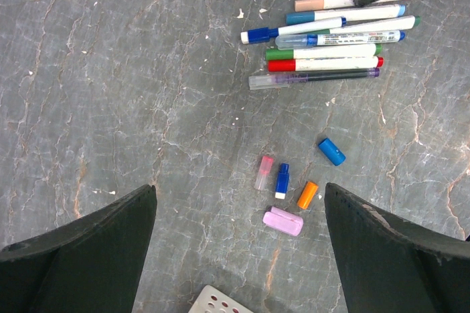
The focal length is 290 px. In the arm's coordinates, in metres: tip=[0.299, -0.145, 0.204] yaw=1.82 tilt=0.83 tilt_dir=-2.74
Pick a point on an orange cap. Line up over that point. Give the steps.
Orange cap: pixel (310, 189)
Where the gripper would land: (266, 159)
Gap right in the picture ≈ 0.049 m
Gap up in the picture ≈ -0.034 m
Picture right, in the arm's axes = (cos(yaw), sin(yaw)) = (cos(1.82), sin(1.82)) = (-0.247, 0.969)
Picture up, in the arm's axes = (-sin(yaw), cos(yaw)) = (-0.969, -0.247)
Move = gap right * picture right + gap up * picture up = 0.049 * (-0.247, 0.969) + (-0.034) * (-0.969, -0.247) = (0.021, 0.056) m
Goal = tip + move = (0.299, -0.145) + (0.021, 0.056) = (0.320, -0.089) m
Distance to move = sqrt(0.021^2 + 0.056^2) = 0.060 m
Lined up already (within 0.02 m)? 0.060 >= 0.02, so no
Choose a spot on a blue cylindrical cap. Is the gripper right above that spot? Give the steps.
Blue cylindrical cap: pixel (327, 147)
Where the gripper would land: (266, 159)
Gap right in the picture ≈ 0.067 m
Gap up in the picture ≈ 0.014 m
Picture right, in the arm's axes = (cos(yaw), sin(yaw)) = (cos(1.82), sin(1.82)) = (-0.247, 0.969)
Picture up, in the arm's axes = (-sin(yaw), cos(yaw)) = (-0.969, -0.247)
Move = gap right * picture right + gap up * picture up = 0.067 * (-0.247, 0.969) + 0.014 * (-0.969, -0.247) = (-0.030, 0.061) m
Goal = tip + move = (0.299, -0.145) + (-0.030, 0.061) = (0.269, -0.084) m
Distance to move = sqrt((-0.030)^2 + 0.061^2) = 0.068 m
Lined up (within 0.02 m)? 0.068 >= 0.02, so no
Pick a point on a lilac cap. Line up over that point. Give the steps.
Lilac cap: pixel (282, 221)
Where the gripper would land: (266, 159)
Gap right in the picture ≈ 0.020 m
Gap up in the picture ≈ -0.069 m
Picture right, in the arm's axes = (cos(yaw), sin(yaw)) = (cos(1.82), sin(1.82)) = (-0.247, 0.969)
Picture up, in the arm's axes = (-sin(yaw), cos(yaw)) = (-0.969, -0.247)
Move = gap right * picture right + gap up * picture up = 0.020 * (-0.247, 0.969) + (-0.069) * (-0.969, -0.247) = (0.062, 0.036) m
Goal = tip + move = (0.299, -0.145) + (0.062, 0.036) = (0.361, -0.109) m
Distance to move = sqrt(0.062^2 + 0.036^2) = 0.072 m
Lined up already (within 0.02 m)? 0.072 >= 0.02, so no
